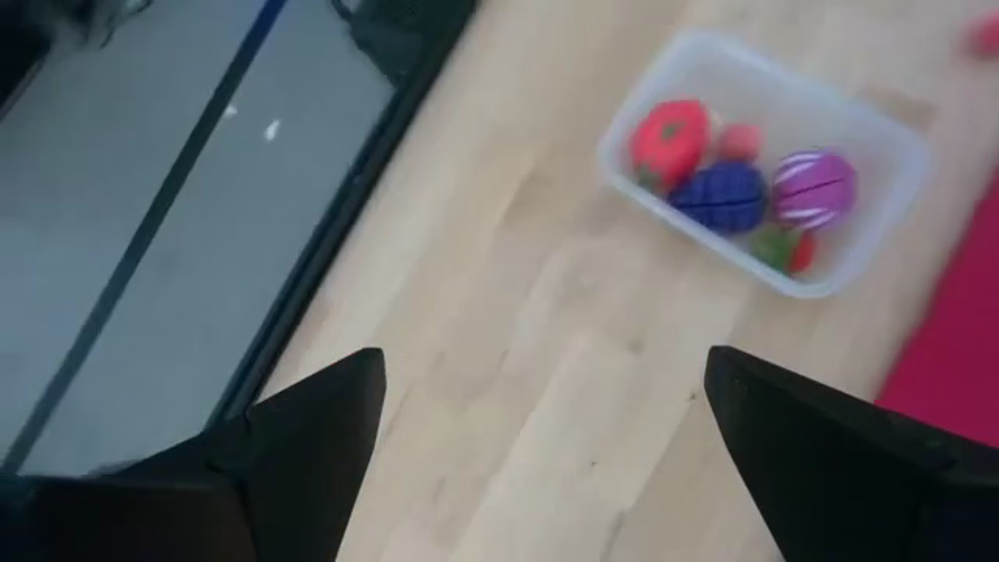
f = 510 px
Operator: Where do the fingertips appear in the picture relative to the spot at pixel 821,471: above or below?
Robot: Above.
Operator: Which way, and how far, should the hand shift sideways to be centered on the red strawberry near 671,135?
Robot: Right: 101 mm.
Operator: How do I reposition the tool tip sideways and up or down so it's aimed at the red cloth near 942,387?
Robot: Right: 269 mm, down: 114 mm.
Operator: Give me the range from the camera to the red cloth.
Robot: 318 mm.
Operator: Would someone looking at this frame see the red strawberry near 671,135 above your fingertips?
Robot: Yes.
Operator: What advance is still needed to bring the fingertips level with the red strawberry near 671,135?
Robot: 254 mm.
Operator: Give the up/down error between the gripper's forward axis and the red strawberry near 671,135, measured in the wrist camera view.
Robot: Up: 36 mm.
